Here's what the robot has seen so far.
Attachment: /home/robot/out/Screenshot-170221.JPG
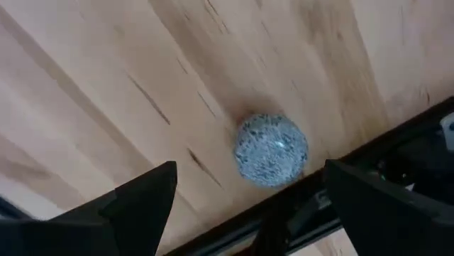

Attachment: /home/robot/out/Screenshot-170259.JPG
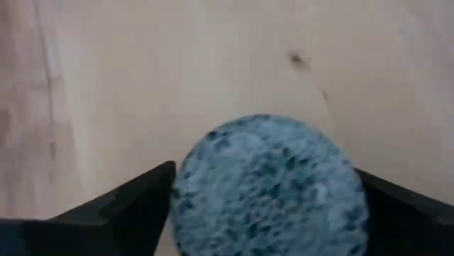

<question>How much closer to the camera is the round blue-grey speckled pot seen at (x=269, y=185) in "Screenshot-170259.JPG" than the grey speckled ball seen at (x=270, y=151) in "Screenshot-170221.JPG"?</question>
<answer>5 inches</answer>
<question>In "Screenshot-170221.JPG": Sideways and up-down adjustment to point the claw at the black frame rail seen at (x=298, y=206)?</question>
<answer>Right: 2 inches, down: 4 inches</answer>
